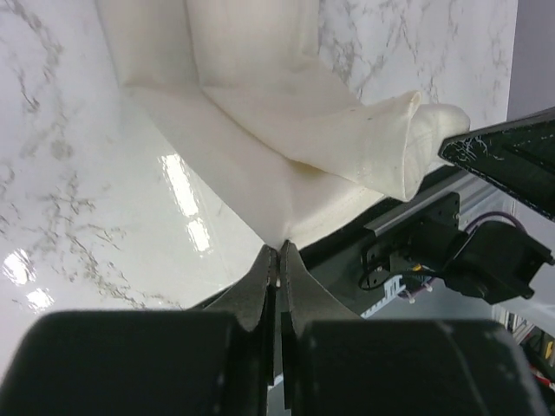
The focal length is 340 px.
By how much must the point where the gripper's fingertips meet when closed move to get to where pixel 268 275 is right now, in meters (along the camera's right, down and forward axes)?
(-0.003, 0.002, -0.044)

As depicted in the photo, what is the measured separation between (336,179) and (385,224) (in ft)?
0.935

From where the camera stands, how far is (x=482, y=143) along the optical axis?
20.9 centimetres

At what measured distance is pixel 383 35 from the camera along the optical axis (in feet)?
1.158

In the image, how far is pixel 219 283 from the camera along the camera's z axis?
1.073ft

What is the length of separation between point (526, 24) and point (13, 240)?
69.3cm

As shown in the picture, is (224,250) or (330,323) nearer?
(330,323)

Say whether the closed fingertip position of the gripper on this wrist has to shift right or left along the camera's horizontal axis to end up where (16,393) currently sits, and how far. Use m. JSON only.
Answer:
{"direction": "left", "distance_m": 0.022}

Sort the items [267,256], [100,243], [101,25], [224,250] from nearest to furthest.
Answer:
1. [267,256]
2. [101,25]
3. [100,243]
4. [224,250]

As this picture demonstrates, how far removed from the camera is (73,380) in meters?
0.031

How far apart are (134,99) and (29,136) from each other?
7.0 cm

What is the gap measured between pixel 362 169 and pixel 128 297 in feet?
0.735

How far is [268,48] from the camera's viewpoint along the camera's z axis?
277 mm

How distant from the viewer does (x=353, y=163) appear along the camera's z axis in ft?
0.539

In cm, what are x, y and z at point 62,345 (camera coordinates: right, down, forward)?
(-2.1, 1.3, 3.3)

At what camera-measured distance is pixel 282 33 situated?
0.281 meters

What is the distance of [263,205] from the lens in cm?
15.6

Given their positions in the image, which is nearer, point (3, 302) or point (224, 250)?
point (3, 302)

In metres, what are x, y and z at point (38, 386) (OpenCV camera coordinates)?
(-0.022, 0.016, 0.030)

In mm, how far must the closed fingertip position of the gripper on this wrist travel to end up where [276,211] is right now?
18

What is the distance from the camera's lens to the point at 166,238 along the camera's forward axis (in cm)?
28.4

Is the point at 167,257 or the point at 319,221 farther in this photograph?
the point at 167,257

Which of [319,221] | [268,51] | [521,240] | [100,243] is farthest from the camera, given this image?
[521,240]

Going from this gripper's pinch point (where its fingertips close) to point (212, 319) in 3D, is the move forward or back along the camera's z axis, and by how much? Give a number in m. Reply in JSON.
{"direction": "back", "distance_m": 0.114}

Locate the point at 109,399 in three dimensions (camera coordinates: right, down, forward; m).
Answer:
(-0.015, 0.017, 0.030)

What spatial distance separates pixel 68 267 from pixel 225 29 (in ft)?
0.695
